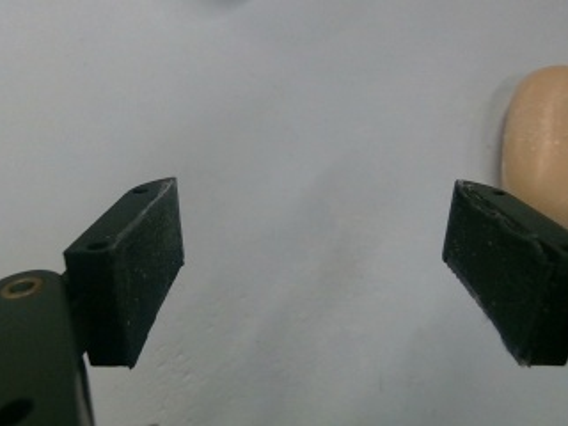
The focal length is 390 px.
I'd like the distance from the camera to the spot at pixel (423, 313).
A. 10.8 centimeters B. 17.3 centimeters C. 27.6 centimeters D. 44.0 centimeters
B.
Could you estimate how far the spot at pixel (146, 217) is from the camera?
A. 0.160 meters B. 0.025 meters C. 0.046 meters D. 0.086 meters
D.
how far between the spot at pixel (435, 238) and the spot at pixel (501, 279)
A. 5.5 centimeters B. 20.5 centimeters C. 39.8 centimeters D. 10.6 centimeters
D.
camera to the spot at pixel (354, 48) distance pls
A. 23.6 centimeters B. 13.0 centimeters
A.
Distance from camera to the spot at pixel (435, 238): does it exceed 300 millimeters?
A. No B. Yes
A.
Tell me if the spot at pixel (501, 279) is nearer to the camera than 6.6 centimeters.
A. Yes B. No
B.
